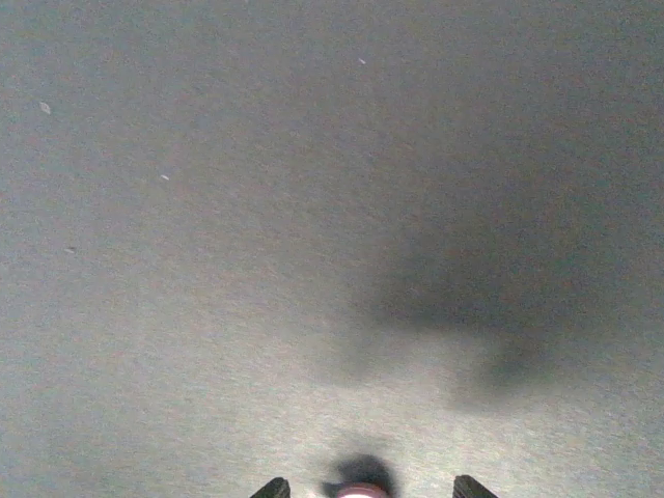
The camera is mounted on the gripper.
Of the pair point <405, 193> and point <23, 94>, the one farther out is point <23, 94>.
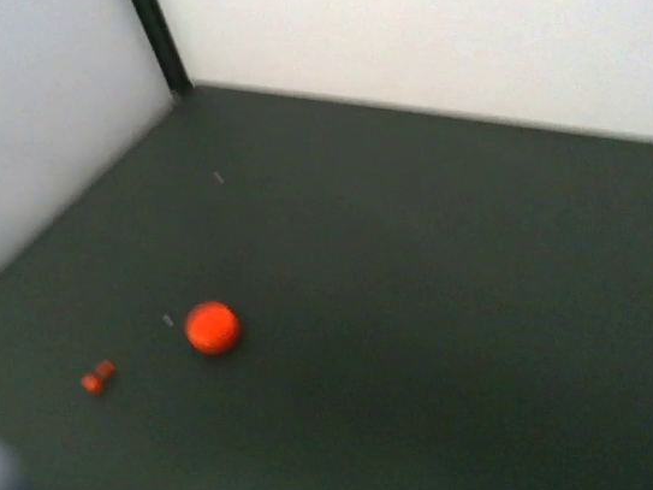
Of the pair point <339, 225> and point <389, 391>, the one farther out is point <339, 225>.
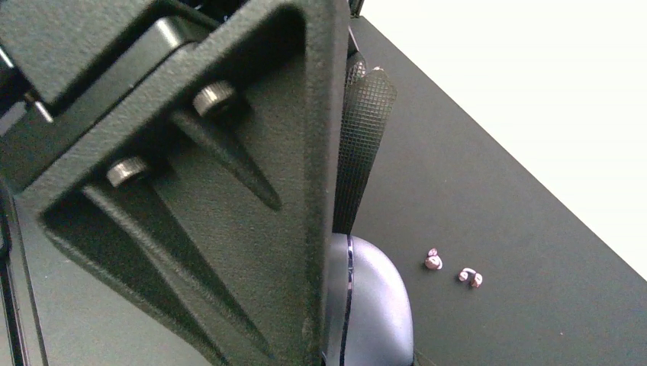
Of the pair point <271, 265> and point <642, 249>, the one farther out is point <642, 249>.
